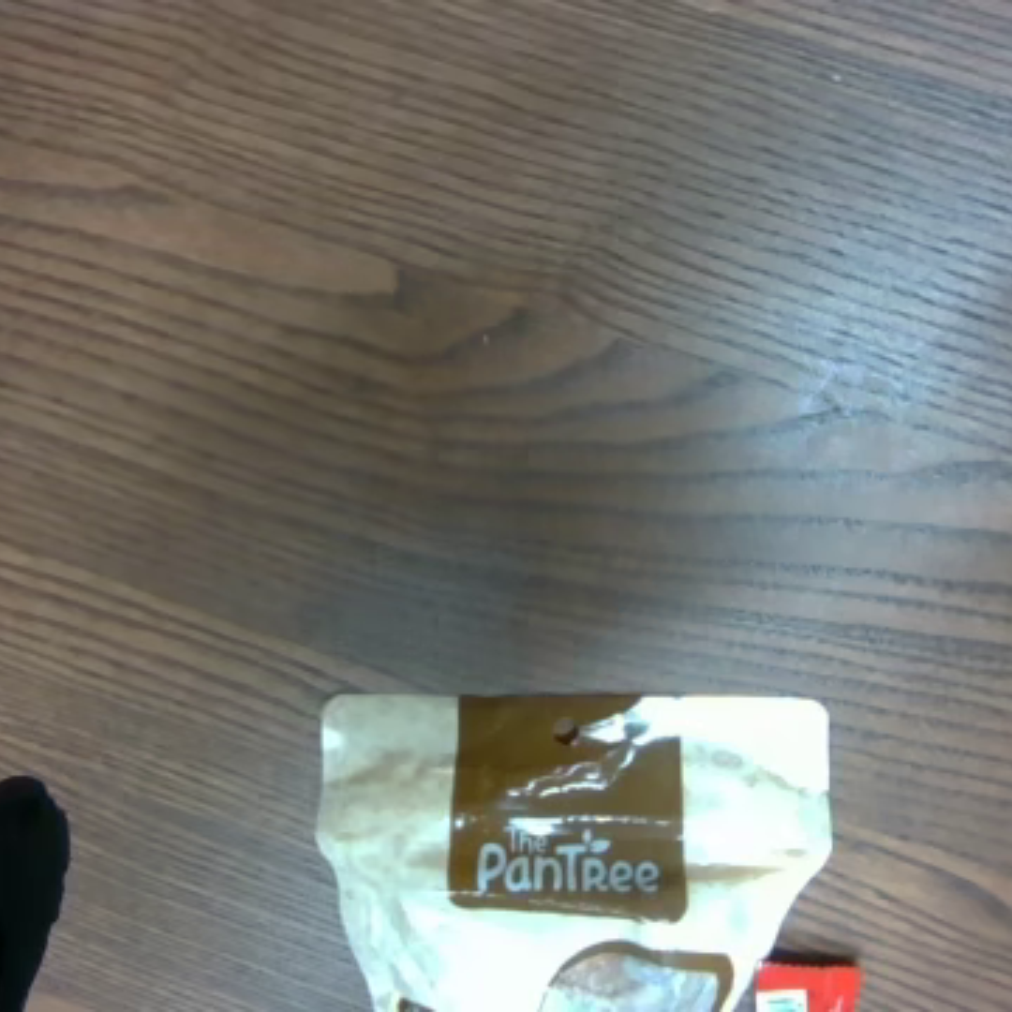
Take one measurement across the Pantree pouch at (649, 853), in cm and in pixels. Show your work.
Real size ≈ 16.0 cm
Opposite edges: (324, 853), (827, 853)
Size in the image = 827 - 324 = 503 px
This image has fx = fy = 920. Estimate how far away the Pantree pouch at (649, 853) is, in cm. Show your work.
Depth = focal length × real size / size in the image = 920 × 16.0 / 503 = 29.3 cm
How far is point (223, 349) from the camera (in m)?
0.277
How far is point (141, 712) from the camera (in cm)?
30.2
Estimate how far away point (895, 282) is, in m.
0.255
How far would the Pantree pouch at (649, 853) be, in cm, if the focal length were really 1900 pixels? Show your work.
Depth = focal length × real size / size in the image = 1900 × 16.0 / 503 = 60.4 cm
